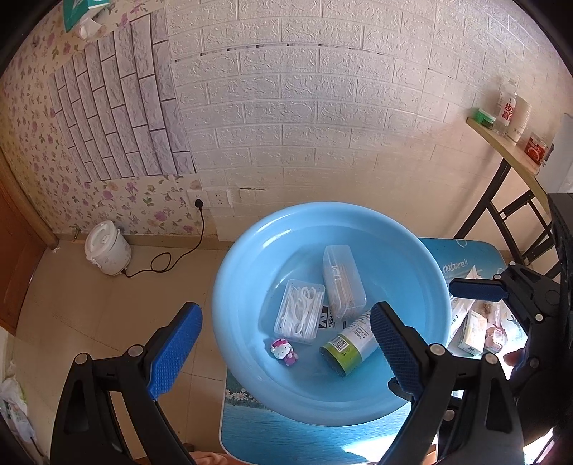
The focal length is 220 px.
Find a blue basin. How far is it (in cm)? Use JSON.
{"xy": [251, 358], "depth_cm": 17.6}
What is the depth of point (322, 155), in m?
0.624
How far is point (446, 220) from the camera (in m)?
0.780
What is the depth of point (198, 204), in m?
0.797
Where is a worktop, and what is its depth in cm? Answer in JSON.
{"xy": [294, 429], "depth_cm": 18.6}
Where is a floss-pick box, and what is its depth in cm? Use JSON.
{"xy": [300, 312], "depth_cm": 26.4}
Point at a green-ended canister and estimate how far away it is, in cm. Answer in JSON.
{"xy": [349, 345], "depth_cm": 21.0}
